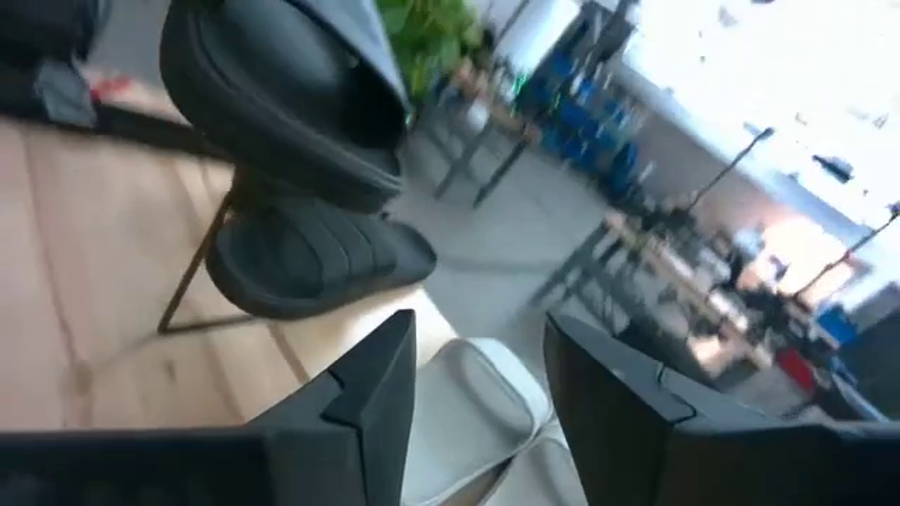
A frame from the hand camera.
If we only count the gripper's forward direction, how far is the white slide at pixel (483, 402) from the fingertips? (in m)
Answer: 0.226 metres
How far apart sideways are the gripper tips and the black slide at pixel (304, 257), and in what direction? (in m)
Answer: 0.123 metres left
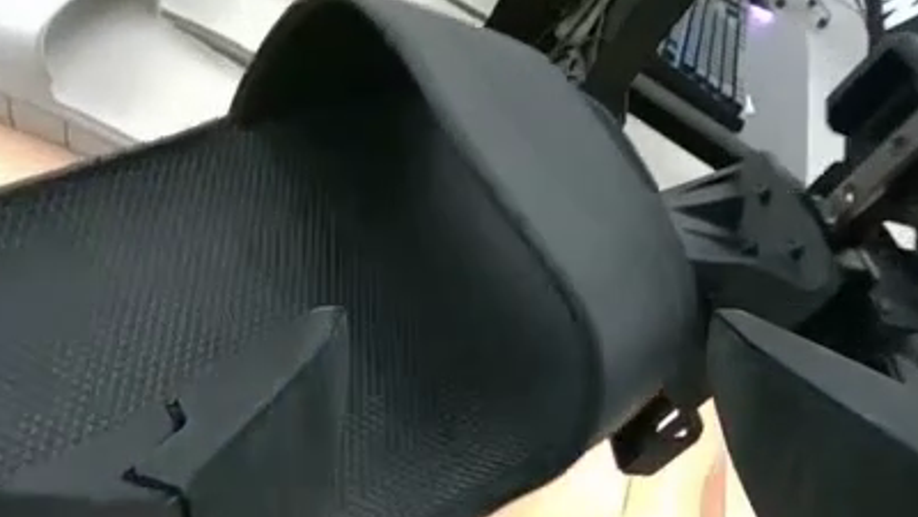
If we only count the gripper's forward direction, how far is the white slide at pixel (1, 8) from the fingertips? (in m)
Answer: 0.220 metres
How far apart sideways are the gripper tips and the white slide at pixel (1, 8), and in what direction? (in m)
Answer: 0.204 metres left
